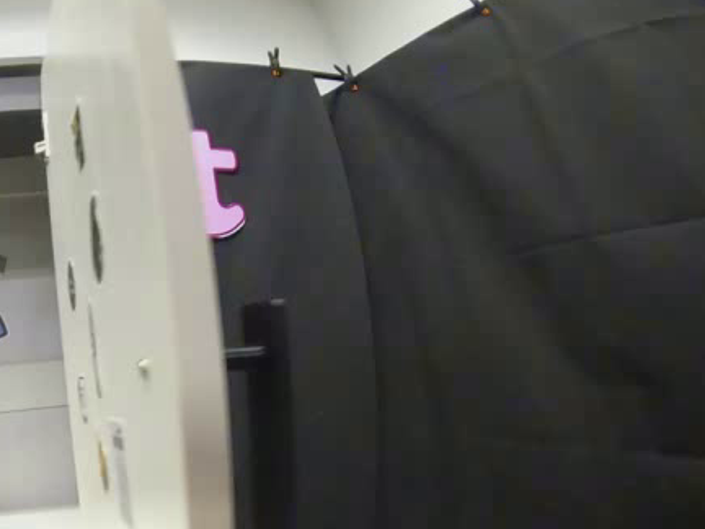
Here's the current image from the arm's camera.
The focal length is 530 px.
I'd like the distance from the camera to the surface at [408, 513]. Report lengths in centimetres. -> 105
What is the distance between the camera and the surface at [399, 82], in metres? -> 1.23
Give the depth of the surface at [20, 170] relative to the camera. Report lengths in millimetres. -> 693
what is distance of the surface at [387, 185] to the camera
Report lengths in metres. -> 1.25
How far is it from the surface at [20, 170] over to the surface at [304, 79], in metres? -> 0.79
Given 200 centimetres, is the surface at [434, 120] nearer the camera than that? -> Yes
